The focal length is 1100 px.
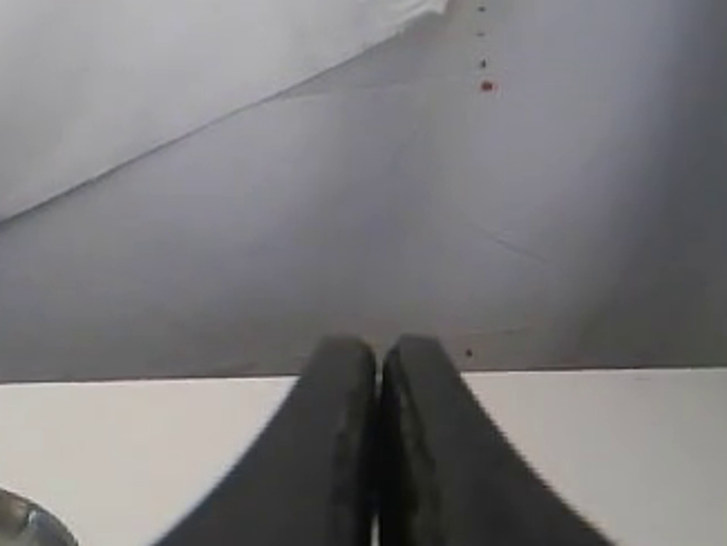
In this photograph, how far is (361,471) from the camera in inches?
3.64

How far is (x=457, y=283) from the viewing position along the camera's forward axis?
0.989m

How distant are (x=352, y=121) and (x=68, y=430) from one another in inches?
14.85

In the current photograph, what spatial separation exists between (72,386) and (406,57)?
0.384 meters

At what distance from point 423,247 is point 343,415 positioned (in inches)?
34.68

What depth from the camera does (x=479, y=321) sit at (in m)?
1.003

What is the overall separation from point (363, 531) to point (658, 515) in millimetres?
532

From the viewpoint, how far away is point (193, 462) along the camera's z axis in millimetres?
642

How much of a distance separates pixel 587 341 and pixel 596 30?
0.926ft

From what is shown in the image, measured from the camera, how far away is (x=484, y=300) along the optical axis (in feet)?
3.268

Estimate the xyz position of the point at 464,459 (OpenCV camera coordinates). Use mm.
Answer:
(8, 15, 90)

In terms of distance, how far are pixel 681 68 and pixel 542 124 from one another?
0.124 meters

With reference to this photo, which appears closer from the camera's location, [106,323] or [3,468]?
[3,468]

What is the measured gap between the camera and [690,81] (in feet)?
3.024

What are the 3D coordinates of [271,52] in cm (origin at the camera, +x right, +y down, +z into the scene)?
(-7.7, -18.5, 91.1)

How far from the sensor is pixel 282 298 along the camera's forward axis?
39.09 inches

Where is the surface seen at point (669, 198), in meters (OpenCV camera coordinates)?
(0.266, -0.065, 0.958)

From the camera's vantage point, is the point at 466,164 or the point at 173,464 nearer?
the point at 173,464

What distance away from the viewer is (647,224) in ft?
3.173

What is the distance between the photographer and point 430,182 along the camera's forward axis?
95.5 centimetres

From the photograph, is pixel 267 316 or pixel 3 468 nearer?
pixel 3 468
